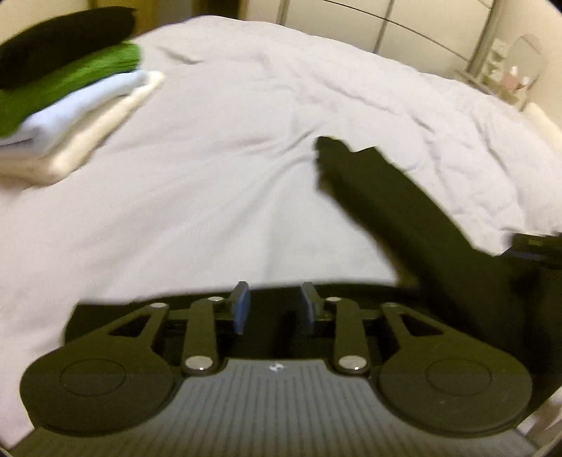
Prompt: Assess if the white bed at pixel (228, 158) is at a larger distance from the camera than the spot at (123, 274).
Response: yep

Prompt: Assess if the spot at (213, 240) is at a larger distance from the camera than the spot at (201, 148).
Response: nope

Prompt: Assess if the spot at (350, 392) is at a larger distance from the camera than the spot at (299, 119).
Response: nope

